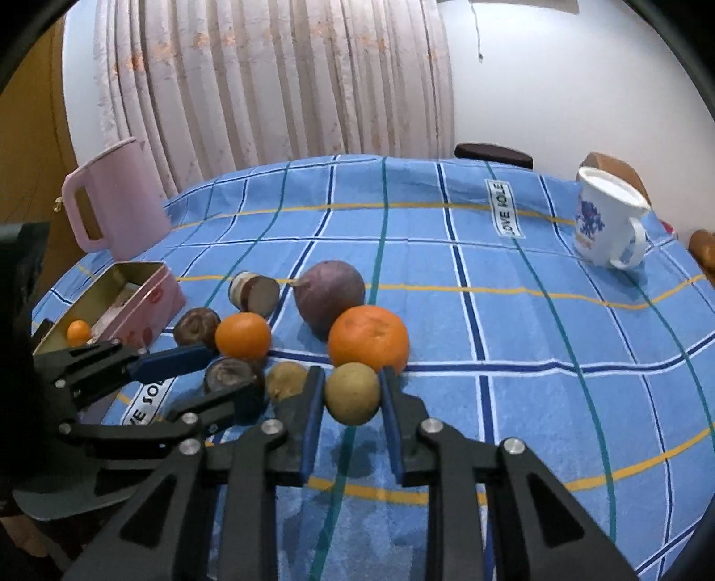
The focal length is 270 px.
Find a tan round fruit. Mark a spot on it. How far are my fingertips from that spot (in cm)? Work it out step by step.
Where the fingertips would meet: at (351, 381), depth ≈ 12.9 cm
Tan round fruit: at (352, 393), depth ≈ 10.4 cm
Ahead = object depth - fingertip depth = 10.4 - 12.9 = -2.5 cm
Right of the fingertips ≈ 0.0 cm
Down from the fingertips ≈ -0.2 cm
Total distance = sqrt(ahead^2 + right^2 + down^2) = sqrt((-2.5)^2 + 0.0^2 + (-0.2)^2) = 2.5 cm
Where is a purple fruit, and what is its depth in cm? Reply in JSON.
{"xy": [330, 295], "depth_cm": 16.6}
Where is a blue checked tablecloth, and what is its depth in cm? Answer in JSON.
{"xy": [514, 322], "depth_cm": 17.3}
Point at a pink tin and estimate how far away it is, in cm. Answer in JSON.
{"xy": [154, 297], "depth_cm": 20.8}
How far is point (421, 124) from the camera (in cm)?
168.5
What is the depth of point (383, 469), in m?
0.118
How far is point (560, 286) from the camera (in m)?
0.197
